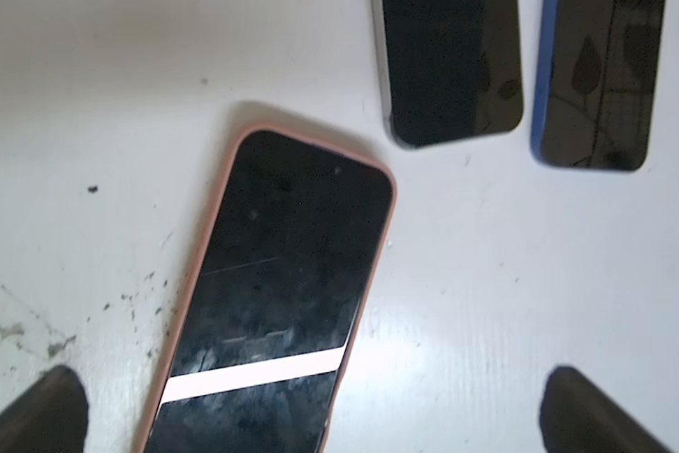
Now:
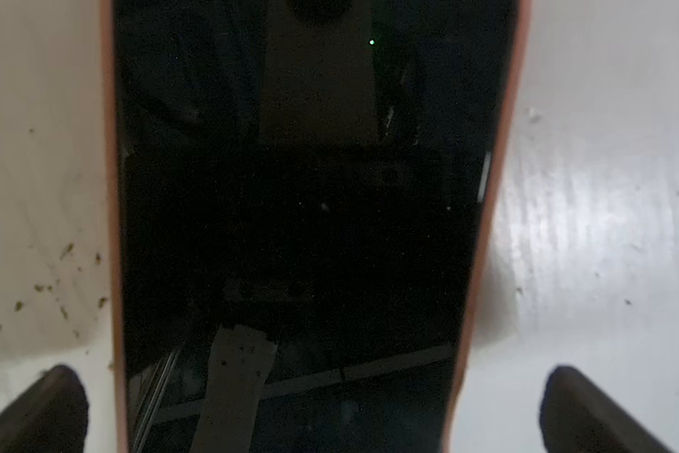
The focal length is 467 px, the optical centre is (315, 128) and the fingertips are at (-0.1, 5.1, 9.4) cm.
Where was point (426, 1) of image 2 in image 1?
[357, 190]
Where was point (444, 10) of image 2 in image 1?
[364, 196]
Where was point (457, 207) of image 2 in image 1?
[350, 286]
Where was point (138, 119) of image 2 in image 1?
[225, 213]
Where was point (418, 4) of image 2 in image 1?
[352, 190]
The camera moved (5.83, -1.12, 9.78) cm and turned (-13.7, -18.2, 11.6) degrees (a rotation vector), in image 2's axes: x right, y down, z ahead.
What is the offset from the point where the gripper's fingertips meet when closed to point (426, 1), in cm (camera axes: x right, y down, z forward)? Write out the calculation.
Match in image 1: (357, 190)
Lens distortion: small
Without the rotation = (357, 190) rotated by (13.7, 18.2, -11.6) degrees = (517, 51)
Disparity in x = 517 - 426 = 91 px
Pixels from centre = 517 - 315 = 202 px
Depth = (focal length * move right - pixels from centre * move ahead) / disparity = (467 * 5.83 - 202 * 9.78) / 91 = (2722.61 - 1975.56) / 91 = 747.05 / 91 = 8.2 cm
Right of the camera = (x - centre x) * depth / focal length = (426 - 315) * 8.2 / 467 = 1.9 cm
Down from the camera = (y - centre y) * depth / focal length = (1 - 128) * 8.2 / 467 = -2.2 cm
Offset = (right, down, depth) - fingertips = (1.9, -2.2, 8.2) - (-0.1, 5.1, 9.4) = (2.0, -7.3, -1.2) cm
Between the fingers? no
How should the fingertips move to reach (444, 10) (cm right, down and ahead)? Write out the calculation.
Match in image 1: (364, 196)
Lens distortion: small
Without the rotation = (364, 196) rotated by (13.7, 18.2, -11.6) degrees = (526, 56)
Disparity in x = 526 - 444 = 82 px
Pixels from centre = 526 - 315 = 211 px
Depth = (focal length * move right - pixels from centre * move ahead) / disparity = (467 * 5.83 - 211 * 9.78) / 82 = (2722.61 - 2063.58) / 82 = 659.03 / 82 = 8.0 cm
Right of the camera = (x - centre x) * depth / focal length = (444 - 315) * 8.0 / 467 = 2.2 cm
Down from the camera = (y - centre y) * depth / focal length = (10 - 128) * 8.0 / 467 = -2.0 cm
Offset = (right, down, depth) - fingertips = (2.2, -2.0, 8.0) - (-0.1, 5.1, 9.4) = (2.3, -7.1, -1.4) cm
Between the fingers? no
